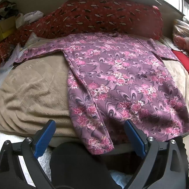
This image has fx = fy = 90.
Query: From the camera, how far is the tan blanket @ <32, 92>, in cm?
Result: 21.4 cm
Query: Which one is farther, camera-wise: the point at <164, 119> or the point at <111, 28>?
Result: The point at <111, 28>
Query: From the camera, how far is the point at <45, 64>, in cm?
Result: 28.5 cm
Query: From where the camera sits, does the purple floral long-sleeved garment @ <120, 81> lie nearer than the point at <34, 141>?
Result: No
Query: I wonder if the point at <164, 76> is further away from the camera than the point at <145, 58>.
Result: No
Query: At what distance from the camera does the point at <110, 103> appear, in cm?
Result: 19.3 cm
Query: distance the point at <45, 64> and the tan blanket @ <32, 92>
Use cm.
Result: 12.7 cm
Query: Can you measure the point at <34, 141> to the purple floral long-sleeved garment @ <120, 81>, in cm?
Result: 21.7 cm
